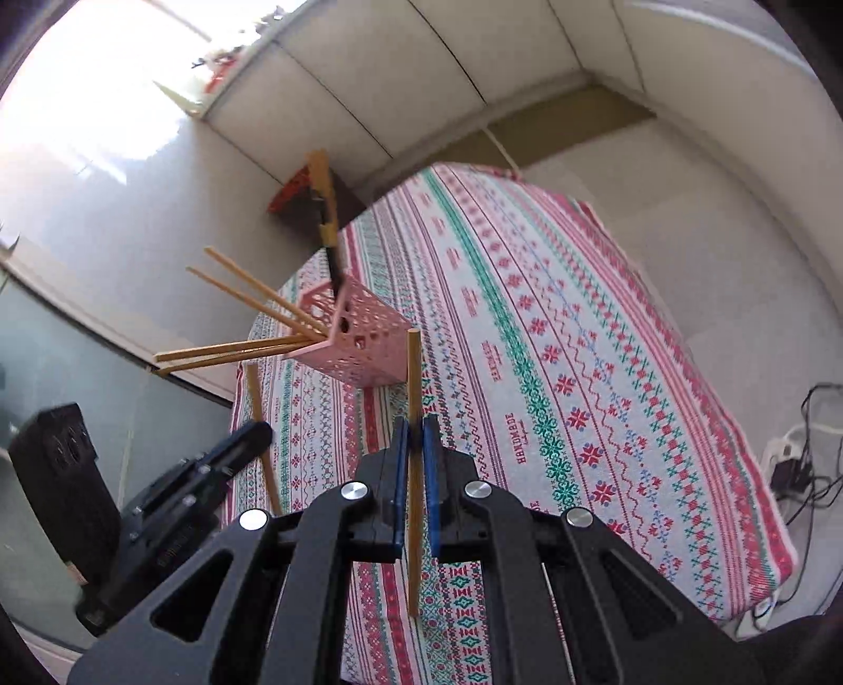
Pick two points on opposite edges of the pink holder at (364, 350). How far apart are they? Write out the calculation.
Actual span ~ 9.0 cm
Opposite edges: (336, 378), (373, 293)
Span in the image = sqrt((373 - 336)**2 + (378 - 293)**2) = 93 px
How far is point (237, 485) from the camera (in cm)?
41.6
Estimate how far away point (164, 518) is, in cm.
9.5
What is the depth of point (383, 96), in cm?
84.0
